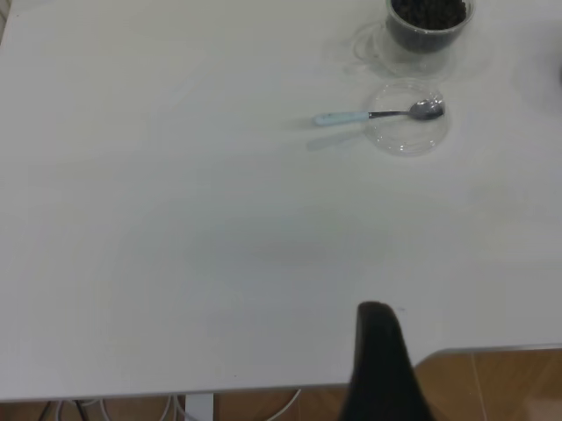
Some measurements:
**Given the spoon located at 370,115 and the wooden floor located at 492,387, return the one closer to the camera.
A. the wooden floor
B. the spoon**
B

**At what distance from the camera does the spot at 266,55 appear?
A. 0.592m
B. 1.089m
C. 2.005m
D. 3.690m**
A

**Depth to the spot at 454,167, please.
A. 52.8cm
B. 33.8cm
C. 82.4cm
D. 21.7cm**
A

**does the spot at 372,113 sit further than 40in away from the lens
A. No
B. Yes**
A

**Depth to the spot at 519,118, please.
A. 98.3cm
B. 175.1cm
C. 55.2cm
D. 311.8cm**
C

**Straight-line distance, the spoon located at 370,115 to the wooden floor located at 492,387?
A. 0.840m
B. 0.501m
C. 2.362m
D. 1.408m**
A

